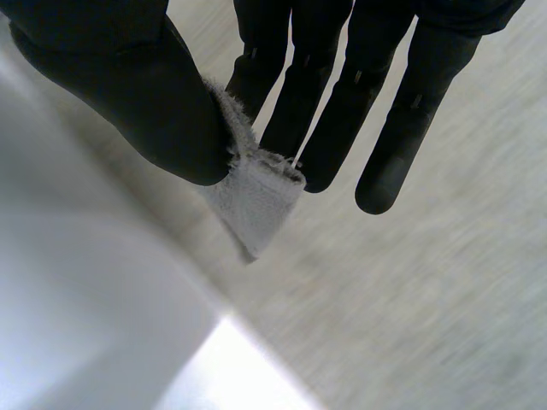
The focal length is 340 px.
Length of the straight line joining pixel (97,263) and pixel (161,219)?
[A] 15.1 centimeters [B] 22.4 centimeters

A

Is pixel (167,210) nearer the camera than pixel (120,287) is?
[A] No [B] Yes

A

I need the actual distance from pixel (120,287) to pixel (162,230), not the on-screen one.
[A] 15.2 centimeters [B] 9.1 centimeters [C] 3.3 centimeters [D] 5.4 centimeters

A

Which is the more faraway one, pixel (153,197) or pixel (97,263)?
[A] pixel (153,197) [B] pixel (97,263)

A

How far off is pixel (167,210) from pixel (198,206)?
[A] 2.7 centimeters [B] 5.9 centimeters

B

Estimate depth: pixel (161,219).
[A] 58.3 centimeters [B] 116.6 centimeters [C] 233.2 centimeters

A

